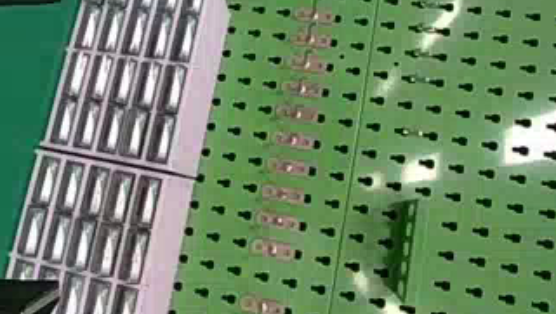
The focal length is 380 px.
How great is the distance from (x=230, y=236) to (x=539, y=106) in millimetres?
591

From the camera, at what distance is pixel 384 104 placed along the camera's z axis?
702 millimetres

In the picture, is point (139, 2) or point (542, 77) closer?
point (139, 2)

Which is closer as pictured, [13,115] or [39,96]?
[13,115]

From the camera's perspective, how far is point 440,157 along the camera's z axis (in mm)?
687

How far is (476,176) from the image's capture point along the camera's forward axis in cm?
68.0

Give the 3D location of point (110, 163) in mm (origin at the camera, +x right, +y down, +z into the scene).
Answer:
(-254, 11, 546)

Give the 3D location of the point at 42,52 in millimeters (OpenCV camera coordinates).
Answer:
(-359, -159, 533)

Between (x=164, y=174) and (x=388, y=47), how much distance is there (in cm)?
47.5

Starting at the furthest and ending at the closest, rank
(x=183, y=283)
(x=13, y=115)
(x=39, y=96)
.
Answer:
1. (x=183, y=283)
2. (x=39, y=96)
3. (x=13, y=115)

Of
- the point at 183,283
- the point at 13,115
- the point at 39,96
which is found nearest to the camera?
the point at 13,115

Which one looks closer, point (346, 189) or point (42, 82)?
point (42, 82)

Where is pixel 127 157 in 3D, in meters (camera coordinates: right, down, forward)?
(-0.227, 0.000, 0.549)

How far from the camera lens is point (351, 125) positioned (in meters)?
0.710

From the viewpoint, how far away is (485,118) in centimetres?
70.5

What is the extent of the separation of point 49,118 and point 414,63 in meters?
0.644

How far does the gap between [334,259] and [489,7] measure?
54.3 cm

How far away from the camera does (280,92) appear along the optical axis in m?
0.713

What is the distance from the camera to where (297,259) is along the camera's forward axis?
685 mm

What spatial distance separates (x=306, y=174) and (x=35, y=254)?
457 mm

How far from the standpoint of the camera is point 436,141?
0.690m

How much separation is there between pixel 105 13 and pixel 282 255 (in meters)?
0.512

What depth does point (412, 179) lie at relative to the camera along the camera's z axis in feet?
2.244
